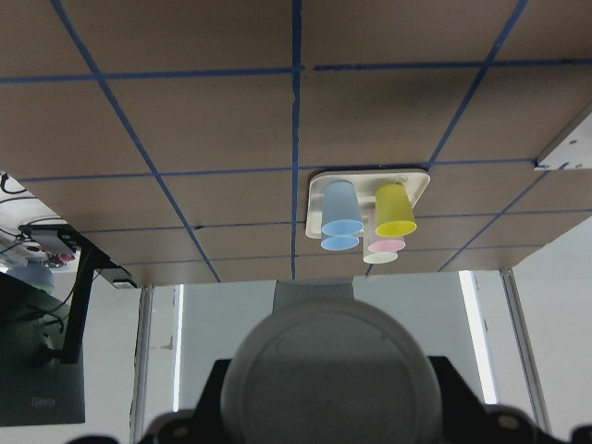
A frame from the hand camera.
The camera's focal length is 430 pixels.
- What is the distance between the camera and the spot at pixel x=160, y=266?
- Roughly 117.8cm
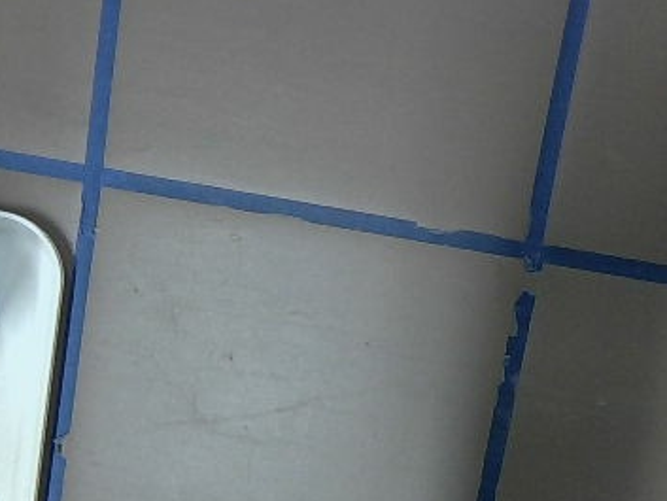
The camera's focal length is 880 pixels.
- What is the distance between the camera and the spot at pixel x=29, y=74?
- Roughly 47.1cm
